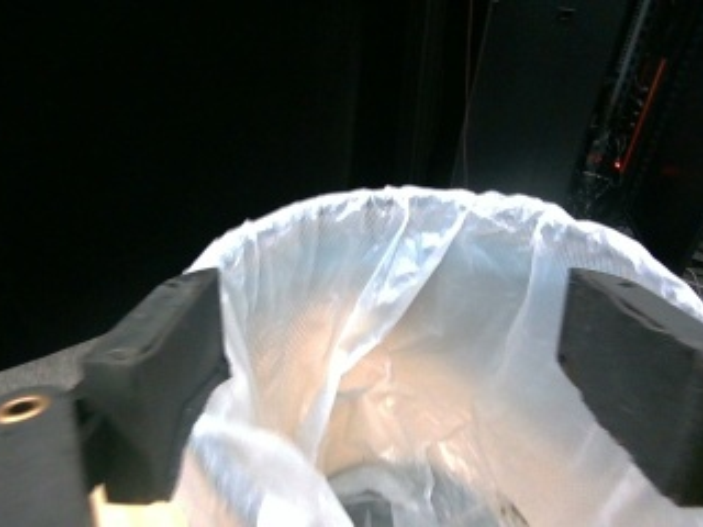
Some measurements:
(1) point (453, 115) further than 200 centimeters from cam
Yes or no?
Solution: no
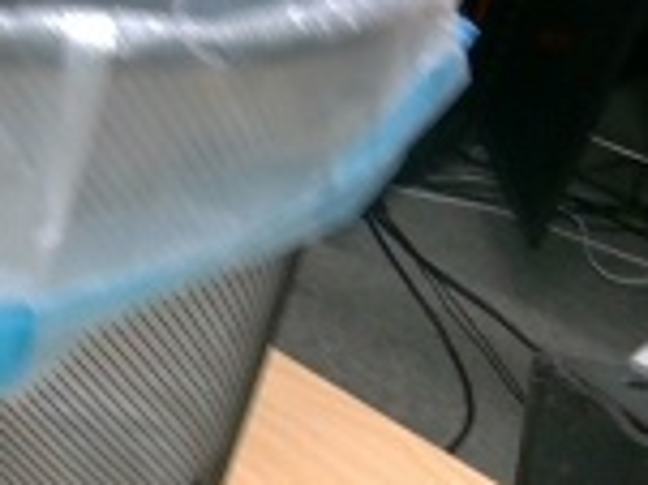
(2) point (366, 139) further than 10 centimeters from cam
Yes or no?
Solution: yes
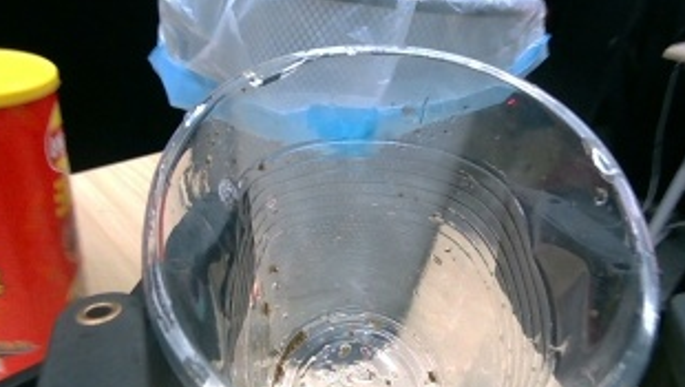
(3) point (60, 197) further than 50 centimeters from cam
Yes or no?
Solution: no
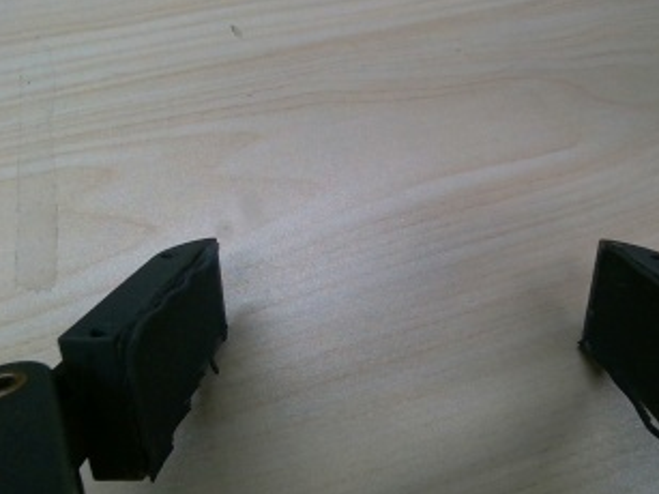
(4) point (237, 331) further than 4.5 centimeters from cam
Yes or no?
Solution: yes
